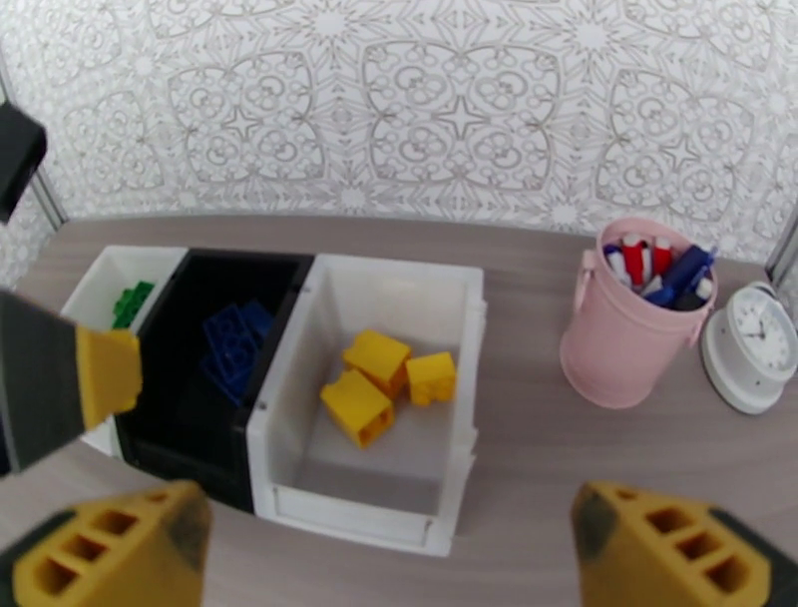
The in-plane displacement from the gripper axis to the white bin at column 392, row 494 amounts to 0.004m left and 0.145m down.
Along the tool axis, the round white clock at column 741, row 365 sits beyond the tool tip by 0.142m.
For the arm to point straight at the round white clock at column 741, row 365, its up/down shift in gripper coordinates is 0.074m down.
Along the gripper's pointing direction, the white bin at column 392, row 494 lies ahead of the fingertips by 0.116m.
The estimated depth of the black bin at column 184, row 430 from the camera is 0.294m.
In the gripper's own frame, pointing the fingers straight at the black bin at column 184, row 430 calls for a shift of 0.173m left and 0.138m down.
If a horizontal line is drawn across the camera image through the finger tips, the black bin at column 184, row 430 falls above it.
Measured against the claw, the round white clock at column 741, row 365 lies right.
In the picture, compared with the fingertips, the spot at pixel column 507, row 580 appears lower.
